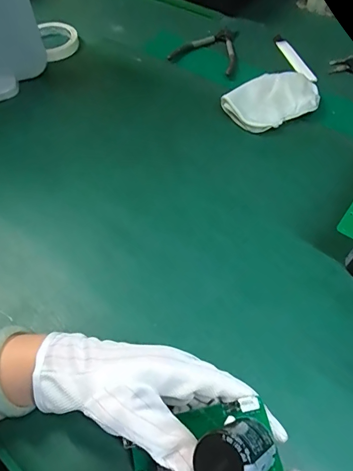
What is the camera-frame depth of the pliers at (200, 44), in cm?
61.9
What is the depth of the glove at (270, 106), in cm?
52.3
